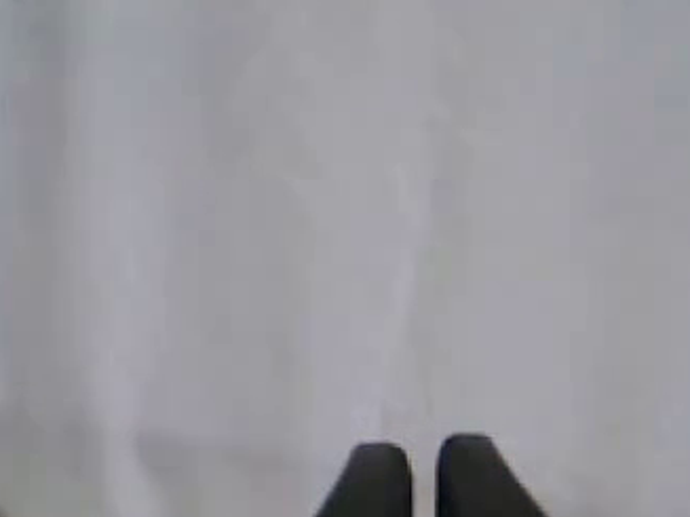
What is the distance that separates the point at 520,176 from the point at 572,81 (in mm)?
84

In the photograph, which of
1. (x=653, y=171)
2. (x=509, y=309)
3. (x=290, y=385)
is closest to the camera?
(x=653, y=171)

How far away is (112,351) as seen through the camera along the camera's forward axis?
94.7cm

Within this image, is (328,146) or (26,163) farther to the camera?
(26,163)

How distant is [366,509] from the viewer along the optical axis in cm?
9.6

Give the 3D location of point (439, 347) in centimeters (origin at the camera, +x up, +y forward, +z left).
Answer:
(-7.5, 87.5, -8.0)

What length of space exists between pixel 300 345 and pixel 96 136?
0.250m

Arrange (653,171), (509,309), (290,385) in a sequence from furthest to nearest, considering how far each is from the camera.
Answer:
1. (290,385)
2. (509,309)
3. (653,171)

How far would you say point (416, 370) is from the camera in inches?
34.85

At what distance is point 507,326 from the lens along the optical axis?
0.857 metres

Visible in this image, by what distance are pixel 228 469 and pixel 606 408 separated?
34.4cm

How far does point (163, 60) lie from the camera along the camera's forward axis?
870 mm

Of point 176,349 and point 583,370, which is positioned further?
point 176,349

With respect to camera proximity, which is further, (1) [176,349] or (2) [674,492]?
(1) [176,349]

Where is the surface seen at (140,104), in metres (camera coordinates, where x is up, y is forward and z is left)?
(0.129, 0.883, 0.171)

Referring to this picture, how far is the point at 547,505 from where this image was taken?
2.912 ft

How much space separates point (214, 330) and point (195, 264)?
0.061 m

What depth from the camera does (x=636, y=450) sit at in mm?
858

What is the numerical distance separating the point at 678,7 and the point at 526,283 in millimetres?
241

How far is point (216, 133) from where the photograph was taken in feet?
2.870

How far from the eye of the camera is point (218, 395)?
93.5cm

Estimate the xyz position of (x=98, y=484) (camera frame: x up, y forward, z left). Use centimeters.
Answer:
(-21.2, 98.5, 23.1)

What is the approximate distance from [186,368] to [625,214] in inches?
15.94
